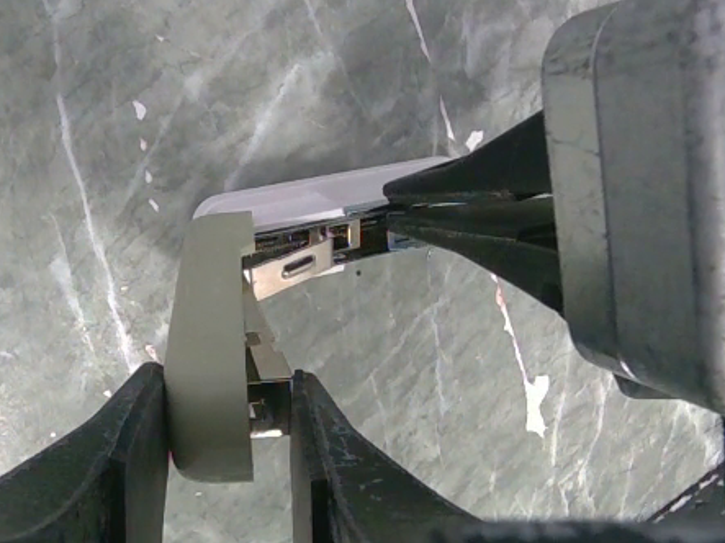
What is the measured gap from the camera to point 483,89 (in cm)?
27.5

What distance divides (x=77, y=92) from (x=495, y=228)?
0.126 m

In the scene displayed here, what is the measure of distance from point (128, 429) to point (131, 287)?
0.135 meters

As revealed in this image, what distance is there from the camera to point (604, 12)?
0.248 feet

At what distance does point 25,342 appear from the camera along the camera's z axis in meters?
0.215

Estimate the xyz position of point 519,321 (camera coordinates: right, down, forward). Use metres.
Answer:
(0.067, 0.022, 0.319)

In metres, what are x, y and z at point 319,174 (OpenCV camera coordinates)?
(-0.016, -0.034, 0.251)

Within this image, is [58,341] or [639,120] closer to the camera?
[639,120]

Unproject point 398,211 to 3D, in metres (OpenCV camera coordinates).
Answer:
(0.011, -0.019, 0.232)

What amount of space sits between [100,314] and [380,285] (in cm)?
10.7

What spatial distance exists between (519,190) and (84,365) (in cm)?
14.9

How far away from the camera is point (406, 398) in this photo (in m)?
0.301

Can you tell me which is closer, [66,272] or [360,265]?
[66,272]

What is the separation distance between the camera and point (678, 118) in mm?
66

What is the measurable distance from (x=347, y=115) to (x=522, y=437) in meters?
0.180

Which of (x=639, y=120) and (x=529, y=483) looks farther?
(x=529, y=483)

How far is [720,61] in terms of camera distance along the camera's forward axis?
0.206ft

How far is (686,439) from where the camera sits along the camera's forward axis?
0.406m

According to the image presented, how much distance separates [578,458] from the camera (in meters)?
0.368

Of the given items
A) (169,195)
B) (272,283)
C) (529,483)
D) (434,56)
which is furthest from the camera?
(529,483)

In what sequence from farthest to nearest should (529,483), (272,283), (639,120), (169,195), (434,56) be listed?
(529,483) → (434,56) → (169,195) → (272,283) → (639,120)

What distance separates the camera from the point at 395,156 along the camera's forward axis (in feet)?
0.867

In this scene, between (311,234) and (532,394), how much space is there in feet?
0.543
